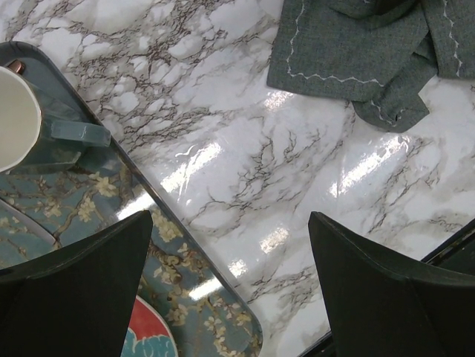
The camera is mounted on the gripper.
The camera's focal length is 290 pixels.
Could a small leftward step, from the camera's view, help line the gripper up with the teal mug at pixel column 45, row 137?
yes
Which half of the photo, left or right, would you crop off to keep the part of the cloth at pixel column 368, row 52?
left
